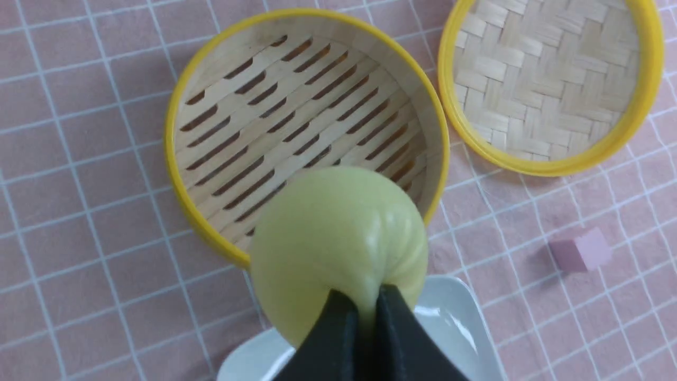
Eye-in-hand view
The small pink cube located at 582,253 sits 44.1 cm from the camera.
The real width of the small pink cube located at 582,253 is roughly 3.3 cm.
